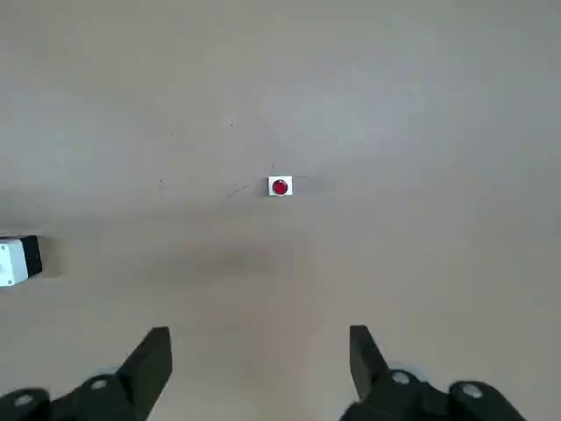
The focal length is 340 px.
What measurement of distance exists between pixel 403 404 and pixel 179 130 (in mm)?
565

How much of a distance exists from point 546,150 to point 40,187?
87.7cm

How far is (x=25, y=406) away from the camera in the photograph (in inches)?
3.62

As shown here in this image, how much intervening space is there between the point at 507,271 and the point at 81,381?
824mm

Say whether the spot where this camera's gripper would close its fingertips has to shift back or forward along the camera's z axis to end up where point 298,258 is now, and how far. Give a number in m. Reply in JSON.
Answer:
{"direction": "forward", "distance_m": 0.451}

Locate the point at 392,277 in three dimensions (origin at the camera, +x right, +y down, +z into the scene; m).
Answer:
(0.199, 0.118, 0.609)

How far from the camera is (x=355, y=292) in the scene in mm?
615

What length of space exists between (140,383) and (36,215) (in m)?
0.63

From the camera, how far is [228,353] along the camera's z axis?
0.64 m

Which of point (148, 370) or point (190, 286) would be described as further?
point (190, 286)

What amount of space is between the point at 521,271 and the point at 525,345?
143 mm

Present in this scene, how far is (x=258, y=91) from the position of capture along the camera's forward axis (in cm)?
56.5

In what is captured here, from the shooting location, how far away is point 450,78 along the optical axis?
21.88 inches

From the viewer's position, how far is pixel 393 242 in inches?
23.60

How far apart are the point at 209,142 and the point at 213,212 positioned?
0.398ft

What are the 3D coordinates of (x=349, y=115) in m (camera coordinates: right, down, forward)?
(0.113, -0.162, 0.568)

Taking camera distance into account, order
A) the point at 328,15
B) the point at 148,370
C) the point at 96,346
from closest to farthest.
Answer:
the point at 148,370, the point at 328,15, the point at 96,346

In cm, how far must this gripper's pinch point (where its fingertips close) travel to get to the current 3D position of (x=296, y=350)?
52.1

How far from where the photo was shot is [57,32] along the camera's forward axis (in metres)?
0.56

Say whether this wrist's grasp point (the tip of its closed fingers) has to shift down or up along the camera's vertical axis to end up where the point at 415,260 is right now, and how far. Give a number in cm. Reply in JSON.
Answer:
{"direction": "down", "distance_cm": 3.1}

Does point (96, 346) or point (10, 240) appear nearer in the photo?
point (10, 240)

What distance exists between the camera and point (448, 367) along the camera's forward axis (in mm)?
633

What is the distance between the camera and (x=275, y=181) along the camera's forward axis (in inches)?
20.27

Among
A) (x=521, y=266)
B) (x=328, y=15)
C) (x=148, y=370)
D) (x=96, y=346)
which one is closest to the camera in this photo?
(x=148, y=370)

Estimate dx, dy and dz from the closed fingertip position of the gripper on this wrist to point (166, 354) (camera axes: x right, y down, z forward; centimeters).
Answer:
(-4.0, 0.6, -1.3)

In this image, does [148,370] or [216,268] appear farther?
[216,268]

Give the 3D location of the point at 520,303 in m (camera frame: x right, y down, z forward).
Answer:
(0.434, 0.167, 0.611)
